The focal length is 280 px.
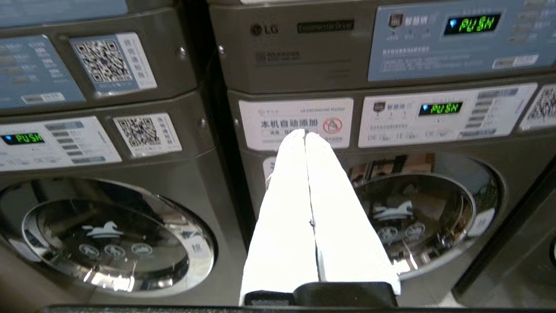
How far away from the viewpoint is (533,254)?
0.819 meters

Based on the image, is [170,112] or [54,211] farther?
[54,211]

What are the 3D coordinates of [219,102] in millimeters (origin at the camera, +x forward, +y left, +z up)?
(576, 113, 118)

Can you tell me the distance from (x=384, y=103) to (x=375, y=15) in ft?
0.479

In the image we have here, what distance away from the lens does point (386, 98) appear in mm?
475

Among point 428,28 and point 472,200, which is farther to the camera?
point 472,200

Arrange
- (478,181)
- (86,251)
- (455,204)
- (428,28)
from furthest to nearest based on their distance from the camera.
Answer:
(86,251) > (455,204) > (478,181) > (428,28)

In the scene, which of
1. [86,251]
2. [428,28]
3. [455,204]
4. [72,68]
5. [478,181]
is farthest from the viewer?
[86,251]

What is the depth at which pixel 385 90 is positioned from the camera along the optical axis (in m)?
0.465

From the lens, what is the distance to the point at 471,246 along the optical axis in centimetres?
82.5

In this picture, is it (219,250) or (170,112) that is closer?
(170,112)

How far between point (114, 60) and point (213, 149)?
240mm

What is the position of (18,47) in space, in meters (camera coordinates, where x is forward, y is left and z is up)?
(0.415, 0.371, 0.165)

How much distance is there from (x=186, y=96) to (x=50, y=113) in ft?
0.768

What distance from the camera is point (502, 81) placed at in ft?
1.492

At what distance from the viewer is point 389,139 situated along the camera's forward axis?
0.534m

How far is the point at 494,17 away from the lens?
0.387 metres

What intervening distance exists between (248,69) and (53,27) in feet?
0.902

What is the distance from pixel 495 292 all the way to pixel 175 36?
1280 mm

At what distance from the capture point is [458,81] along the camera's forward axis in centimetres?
45.3

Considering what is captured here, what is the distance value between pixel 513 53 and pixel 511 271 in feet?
2.644

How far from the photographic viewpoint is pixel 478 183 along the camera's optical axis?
0.641 m

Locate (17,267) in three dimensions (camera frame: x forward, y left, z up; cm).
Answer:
(94.8, 84.8, -34.9)
